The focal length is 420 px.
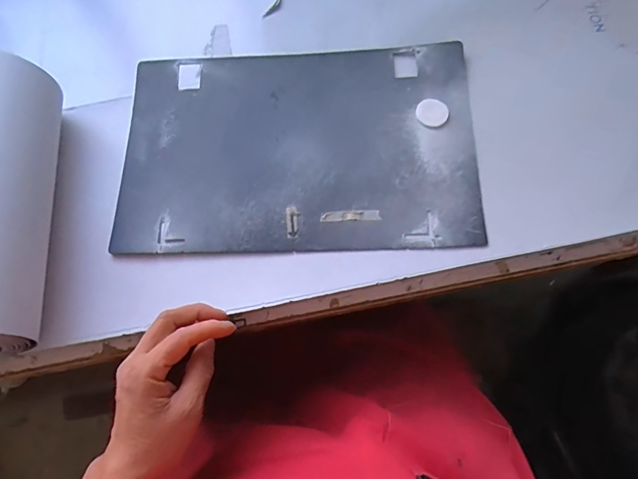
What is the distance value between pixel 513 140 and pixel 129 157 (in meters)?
0.405

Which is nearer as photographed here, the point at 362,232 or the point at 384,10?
the point at 362,232

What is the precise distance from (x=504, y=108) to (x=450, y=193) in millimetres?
140

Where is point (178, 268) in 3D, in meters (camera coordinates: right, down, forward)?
(-0.135, 0.028, 0.398)

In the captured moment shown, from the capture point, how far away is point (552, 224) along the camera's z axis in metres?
0.387

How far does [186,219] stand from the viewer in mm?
407

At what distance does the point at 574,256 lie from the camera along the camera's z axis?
403 millimetres

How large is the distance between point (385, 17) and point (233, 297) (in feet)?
1.275

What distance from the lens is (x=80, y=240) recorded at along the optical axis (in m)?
0.397

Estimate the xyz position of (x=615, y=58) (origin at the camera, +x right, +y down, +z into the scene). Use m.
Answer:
(0.330, -0.201, 0.462)

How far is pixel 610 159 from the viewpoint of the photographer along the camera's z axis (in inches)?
16.30

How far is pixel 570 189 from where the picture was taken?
1.338 feet

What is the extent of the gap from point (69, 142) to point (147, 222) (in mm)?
125

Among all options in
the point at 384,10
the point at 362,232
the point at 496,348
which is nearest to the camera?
the point at 362,232

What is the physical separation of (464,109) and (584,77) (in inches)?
6.22

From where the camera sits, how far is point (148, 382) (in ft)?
0.983

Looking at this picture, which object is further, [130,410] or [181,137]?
[181,137]

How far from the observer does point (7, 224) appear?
65.7 cm

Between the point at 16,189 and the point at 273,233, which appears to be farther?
the point at 16,189

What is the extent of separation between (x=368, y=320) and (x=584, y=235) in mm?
300

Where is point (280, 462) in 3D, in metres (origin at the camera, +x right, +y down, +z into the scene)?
(-0.031, 0.180, 0.335)

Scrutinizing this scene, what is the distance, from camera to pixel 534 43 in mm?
481

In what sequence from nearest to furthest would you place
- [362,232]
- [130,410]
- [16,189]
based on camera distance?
[130,410] → [362,232] → [16,189]
